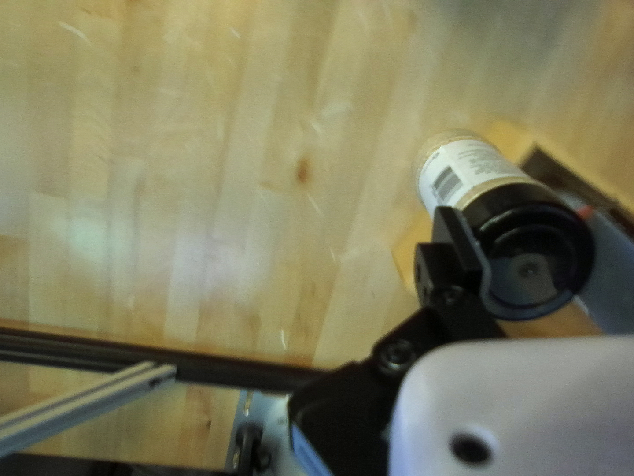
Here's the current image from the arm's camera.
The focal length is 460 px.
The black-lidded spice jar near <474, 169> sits 17.7 cm from the camera.
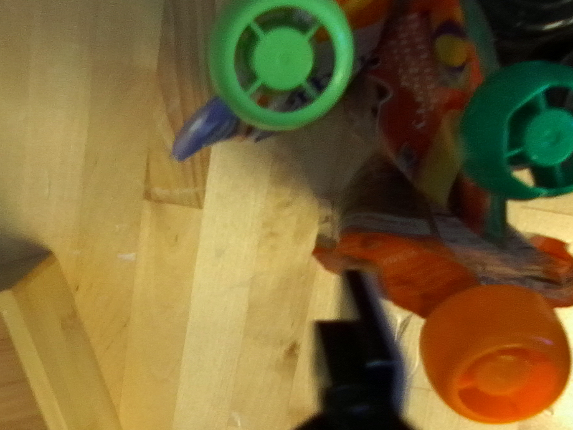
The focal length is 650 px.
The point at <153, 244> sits 30.4 cm from the camera.
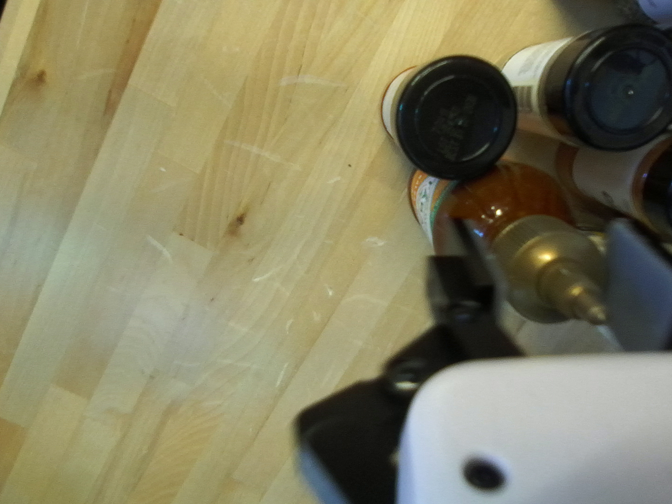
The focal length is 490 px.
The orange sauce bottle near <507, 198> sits 17.6 cm from the camera.
